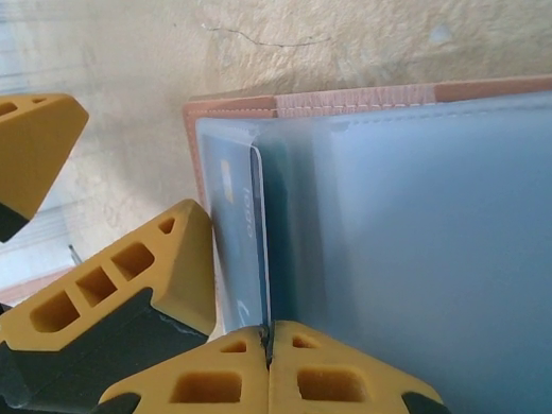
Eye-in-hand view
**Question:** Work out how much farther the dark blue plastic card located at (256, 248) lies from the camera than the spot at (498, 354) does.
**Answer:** It's 0.041 m farther away.

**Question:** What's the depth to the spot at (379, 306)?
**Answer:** I'd say 0.088 m.

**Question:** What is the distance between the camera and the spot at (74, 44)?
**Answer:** It's about 0.261 m away.

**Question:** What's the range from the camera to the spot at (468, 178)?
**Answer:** Somewhere near 0.064 m.

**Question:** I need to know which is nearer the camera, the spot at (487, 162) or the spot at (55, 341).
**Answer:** The spot at (487, 162), it seems.

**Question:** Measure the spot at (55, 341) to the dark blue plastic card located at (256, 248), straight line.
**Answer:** About 0.053 m apart.

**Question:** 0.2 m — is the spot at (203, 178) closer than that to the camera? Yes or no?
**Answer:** yes

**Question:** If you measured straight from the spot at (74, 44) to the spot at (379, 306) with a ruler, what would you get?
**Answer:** Approximately 0.261 m.

